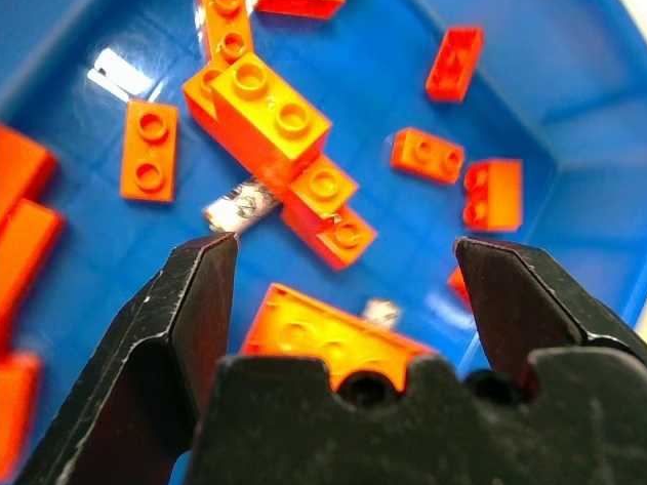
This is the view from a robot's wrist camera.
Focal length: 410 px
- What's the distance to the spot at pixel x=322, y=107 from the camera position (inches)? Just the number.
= 6.8
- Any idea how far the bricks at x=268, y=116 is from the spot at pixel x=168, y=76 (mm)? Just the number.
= 53
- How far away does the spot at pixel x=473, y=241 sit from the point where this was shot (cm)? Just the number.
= 10.0
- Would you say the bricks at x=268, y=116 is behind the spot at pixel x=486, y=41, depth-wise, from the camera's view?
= No
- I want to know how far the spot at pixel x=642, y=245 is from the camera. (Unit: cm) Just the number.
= 17.1
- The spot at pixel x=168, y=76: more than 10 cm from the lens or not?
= Yes
